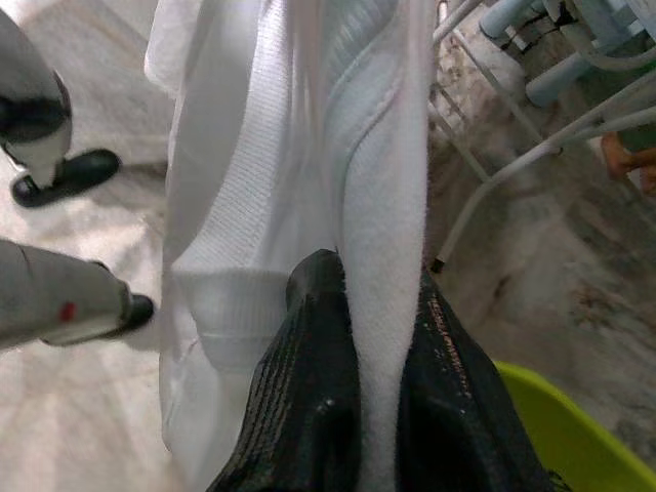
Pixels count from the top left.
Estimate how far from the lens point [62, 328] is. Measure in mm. 392
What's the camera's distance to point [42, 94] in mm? 475
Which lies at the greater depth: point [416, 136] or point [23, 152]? point [23, 152]
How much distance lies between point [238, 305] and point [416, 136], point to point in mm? 62
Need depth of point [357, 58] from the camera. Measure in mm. 64
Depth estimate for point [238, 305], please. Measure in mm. 102
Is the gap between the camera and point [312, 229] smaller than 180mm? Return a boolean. True
